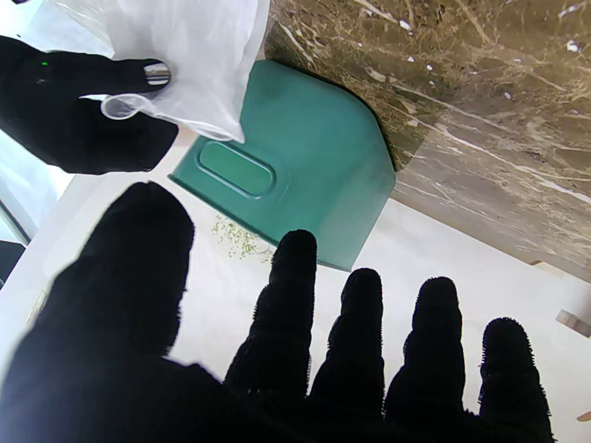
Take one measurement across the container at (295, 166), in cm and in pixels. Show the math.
Actual size ≈ 14.4 cm
Edges: (252, 232), (344, 89)
Size in the image = sqrt((344 - 252)^2 + (232 - 89)^2) = 170 px
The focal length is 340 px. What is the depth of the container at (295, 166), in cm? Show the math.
Distance = focal length * actual size / size in the image = 340 * 14.4 / 170 = 28.8 cm
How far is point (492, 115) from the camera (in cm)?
20.9
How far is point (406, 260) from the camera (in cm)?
61.0
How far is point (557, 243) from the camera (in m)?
0.356
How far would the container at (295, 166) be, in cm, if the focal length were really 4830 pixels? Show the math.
Distance = focal length * actual size / size in the image = 4830 * 14.4 / 170 = 409.1 cm
